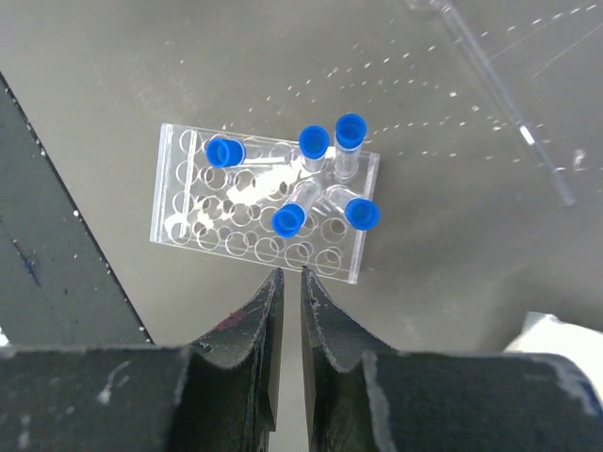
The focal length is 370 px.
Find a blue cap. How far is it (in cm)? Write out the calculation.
Position in the image: (224, 153)
Endpoints: (205, 153), (245, 153)
Span in the image = 245 - 205 = 40 px
Actual span ~ 1.8 cm
Distance = focal length * actual span / span in the image = 370 * 1.8 / 40 = 16.6 cm
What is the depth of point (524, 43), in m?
0.213
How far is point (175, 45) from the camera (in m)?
0.253
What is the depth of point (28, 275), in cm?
29.2
